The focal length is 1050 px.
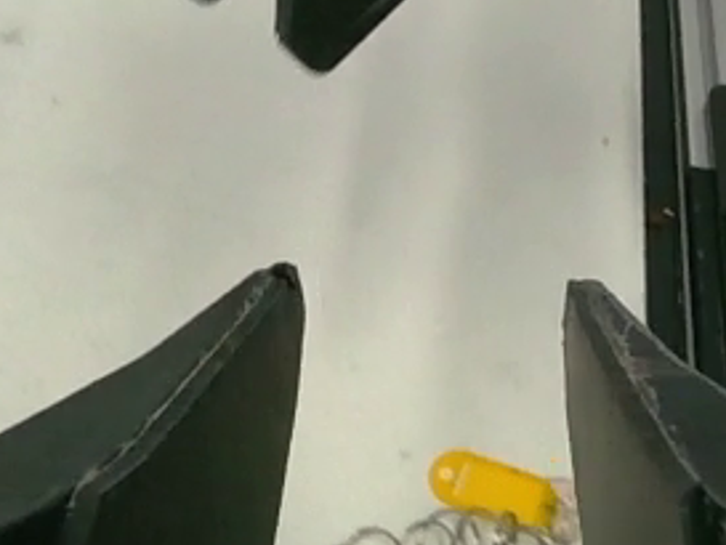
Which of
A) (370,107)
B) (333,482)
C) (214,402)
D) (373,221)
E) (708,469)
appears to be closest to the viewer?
(708,469)

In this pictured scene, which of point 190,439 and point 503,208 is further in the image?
point 503,208

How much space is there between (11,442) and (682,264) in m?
0.407

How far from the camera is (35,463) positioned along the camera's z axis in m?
0.086

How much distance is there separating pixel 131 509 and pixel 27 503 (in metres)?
0.011

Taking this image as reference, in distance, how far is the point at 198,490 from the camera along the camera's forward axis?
0.104 m

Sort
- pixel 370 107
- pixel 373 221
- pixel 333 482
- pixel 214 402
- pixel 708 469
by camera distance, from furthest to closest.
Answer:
pixel 370 107 > pixel 373 221 > pixel 333 482 > pixel 214 402 > pixel 708 469

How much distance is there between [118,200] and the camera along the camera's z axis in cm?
47.0

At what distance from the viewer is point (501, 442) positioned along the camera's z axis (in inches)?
16.08

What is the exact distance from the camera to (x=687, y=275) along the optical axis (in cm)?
45.8

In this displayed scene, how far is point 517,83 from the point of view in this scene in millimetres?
524

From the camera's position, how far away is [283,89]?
1.690ft

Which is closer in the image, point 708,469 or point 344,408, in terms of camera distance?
point 708,469

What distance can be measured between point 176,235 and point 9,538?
402mm

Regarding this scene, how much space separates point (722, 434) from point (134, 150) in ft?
1.403

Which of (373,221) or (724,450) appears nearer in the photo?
(724,450)

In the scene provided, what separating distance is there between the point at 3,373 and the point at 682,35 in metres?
0.377

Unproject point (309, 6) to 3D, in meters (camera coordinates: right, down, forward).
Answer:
(-0.010, -0.051, 0.200)

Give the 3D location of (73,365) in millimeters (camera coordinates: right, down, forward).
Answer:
(-111, 35, 422)

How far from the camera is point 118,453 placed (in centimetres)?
8.8

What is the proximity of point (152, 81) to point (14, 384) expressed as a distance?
169 mm

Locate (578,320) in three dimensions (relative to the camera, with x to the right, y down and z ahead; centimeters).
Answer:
(2.8, 0.6, 13.4)

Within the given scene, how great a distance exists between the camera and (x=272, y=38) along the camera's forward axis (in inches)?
21.10
